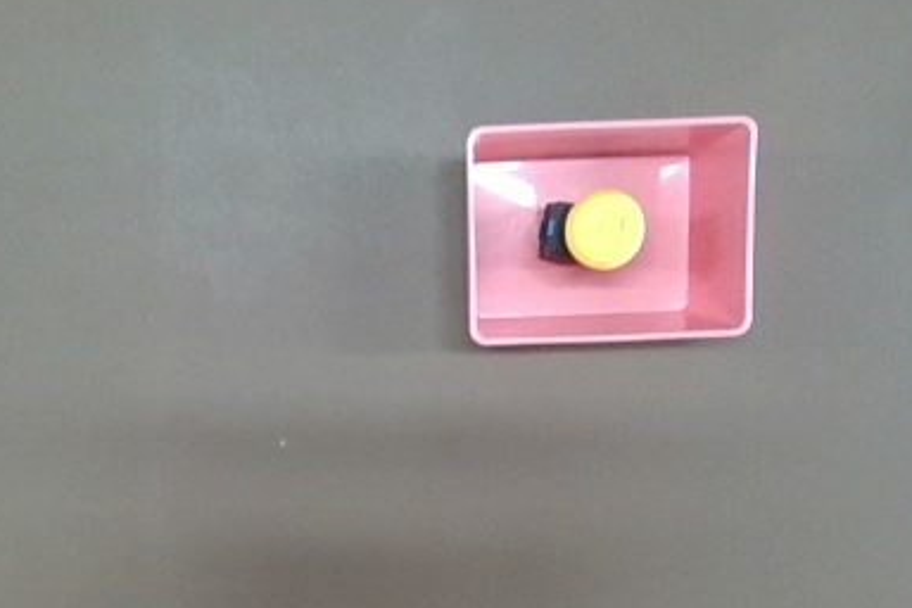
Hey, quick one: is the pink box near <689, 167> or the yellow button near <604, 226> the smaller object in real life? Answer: The yellow button.
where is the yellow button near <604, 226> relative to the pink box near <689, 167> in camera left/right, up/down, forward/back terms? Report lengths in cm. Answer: Left 6.9 cm, down 4.9 cm and back 6.9 cm.
